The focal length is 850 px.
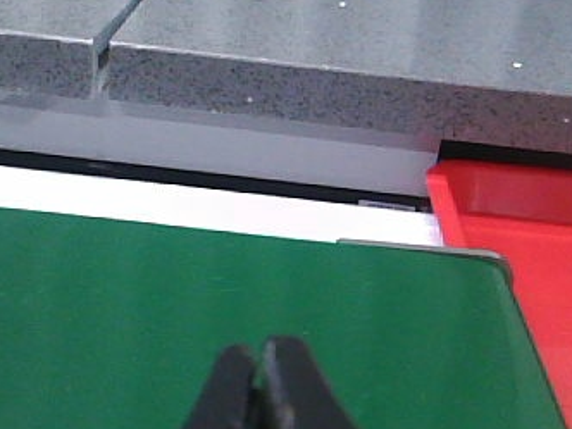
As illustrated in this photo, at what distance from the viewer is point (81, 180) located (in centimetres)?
55.3

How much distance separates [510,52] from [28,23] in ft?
1.05

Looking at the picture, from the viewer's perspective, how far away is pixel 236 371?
0.10m

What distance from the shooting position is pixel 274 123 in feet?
1.76

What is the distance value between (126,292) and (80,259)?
0.096ft

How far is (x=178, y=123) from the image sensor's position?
0.55 metres

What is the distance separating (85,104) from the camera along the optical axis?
1.780ft

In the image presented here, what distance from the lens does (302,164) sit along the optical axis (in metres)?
0.56

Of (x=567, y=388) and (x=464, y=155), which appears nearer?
(x=567, y=388)

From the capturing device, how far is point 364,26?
1.981ft

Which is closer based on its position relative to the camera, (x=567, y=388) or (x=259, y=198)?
(x=567, y=388)

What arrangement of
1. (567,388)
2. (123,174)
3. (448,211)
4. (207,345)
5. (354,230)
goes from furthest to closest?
1. (123,174)
2. (354,230)
3. (448,211)
4. (567,388)
5. (207,345)

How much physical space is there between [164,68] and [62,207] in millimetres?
106

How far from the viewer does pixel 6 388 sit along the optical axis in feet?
0.90

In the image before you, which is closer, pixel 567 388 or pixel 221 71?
pixel 567 388

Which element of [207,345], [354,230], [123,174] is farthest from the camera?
[123,174]

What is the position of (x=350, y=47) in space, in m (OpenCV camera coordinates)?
(0.042, -0.110, 0.553)

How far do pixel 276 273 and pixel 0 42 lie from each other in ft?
0.86

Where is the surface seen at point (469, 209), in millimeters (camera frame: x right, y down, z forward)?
(119, -4, 558)

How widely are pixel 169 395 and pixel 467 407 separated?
3.99 inches

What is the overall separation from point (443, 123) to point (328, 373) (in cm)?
26.1

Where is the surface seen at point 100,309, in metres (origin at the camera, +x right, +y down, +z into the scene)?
(-0.070, 0.036, 0.319)

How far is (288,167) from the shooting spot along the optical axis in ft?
1.85
